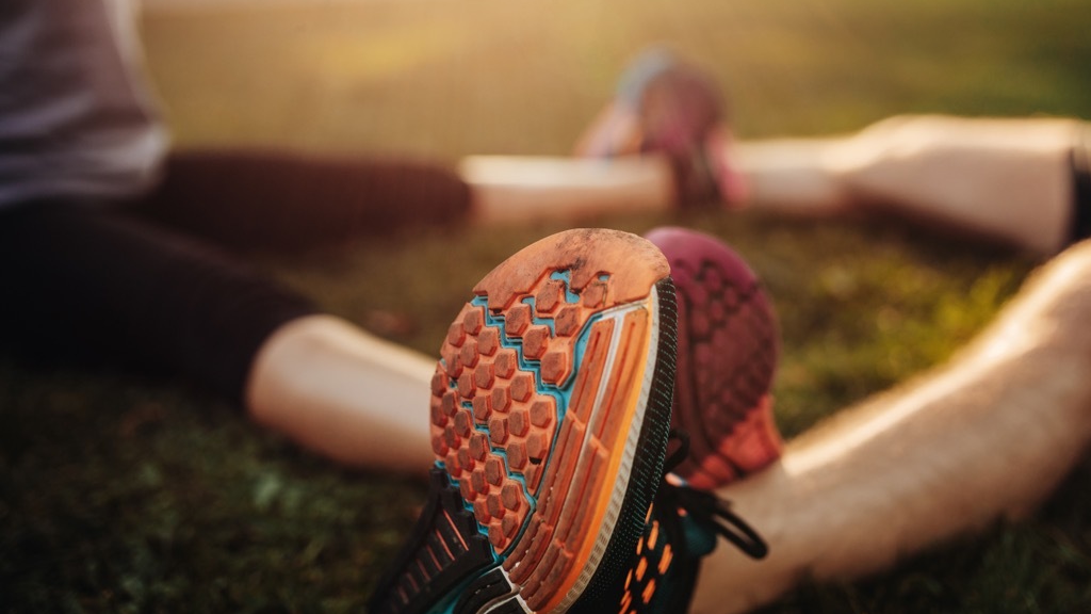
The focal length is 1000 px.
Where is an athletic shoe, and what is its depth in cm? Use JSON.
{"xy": [721, 359], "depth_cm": 55.9}
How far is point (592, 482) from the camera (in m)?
0.459
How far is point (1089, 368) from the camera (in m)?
0.633
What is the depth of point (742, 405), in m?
0.571
